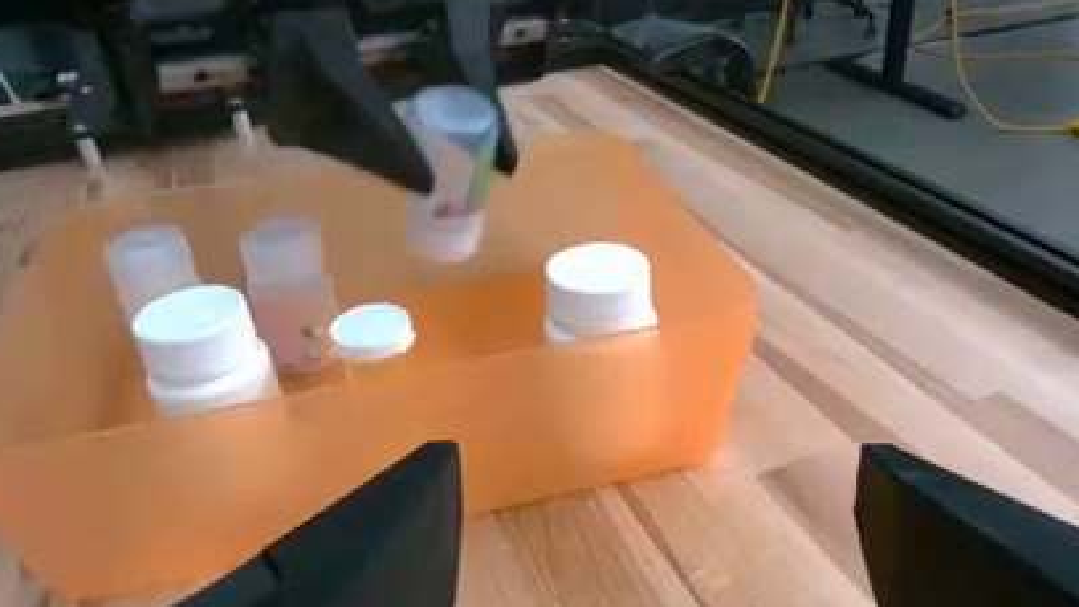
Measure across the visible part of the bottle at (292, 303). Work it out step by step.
Physical size ~ 6.4 cm
Edge pixels: (274, 218), (307, 368)
Size in pixels = sqrt((307 - 274)**2 + (368 - 218)**2) = 154 px
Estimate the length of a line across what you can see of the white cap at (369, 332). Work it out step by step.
Physical size ~ 2.4 cm
Edge pixels: (336, 344), (408, 320)
Size in pixels = sqrt((408 - 336)**2 + (344 - 320)**2) = 76 px
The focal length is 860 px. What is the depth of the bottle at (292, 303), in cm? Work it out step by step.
Distance = focal length * physical size / size in pixels = 860 * 6.4 / 154 = 35.7 cm
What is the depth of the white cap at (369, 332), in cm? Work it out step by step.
Distance = focal length * physical size / size in pixels = 860 * 2.4 / 76 = 27.2 cm
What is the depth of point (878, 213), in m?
0.486
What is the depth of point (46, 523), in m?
0.246
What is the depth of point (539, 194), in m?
0.425
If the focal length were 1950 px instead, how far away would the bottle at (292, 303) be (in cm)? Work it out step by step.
Distance = focal length * physical size / size in pixels = 1950 * 6.4 / 154 = 81.0 cm
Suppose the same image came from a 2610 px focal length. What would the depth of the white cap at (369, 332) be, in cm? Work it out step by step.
Distance = focal length * physical size / size in pixels = 2610 * 2.4 / 76 = 82.4 cm
